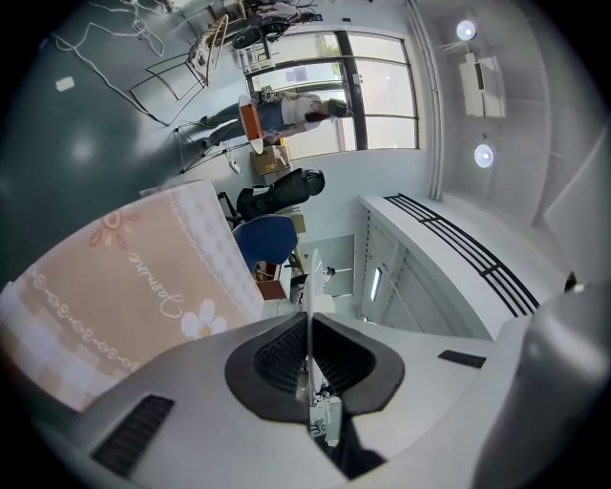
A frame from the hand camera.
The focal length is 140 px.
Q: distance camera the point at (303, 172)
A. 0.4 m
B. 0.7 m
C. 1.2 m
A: C
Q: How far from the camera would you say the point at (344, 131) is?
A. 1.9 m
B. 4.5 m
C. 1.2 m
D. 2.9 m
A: D
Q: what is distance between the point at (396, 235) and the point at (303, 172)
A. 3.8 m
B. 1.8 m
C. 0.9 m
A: B
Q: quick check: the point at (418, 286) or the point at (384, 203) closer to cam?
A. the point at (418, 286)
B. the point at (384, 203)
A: A
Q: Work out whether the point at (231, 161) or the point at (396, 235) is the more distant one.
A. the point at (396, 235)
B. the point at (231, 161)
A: A
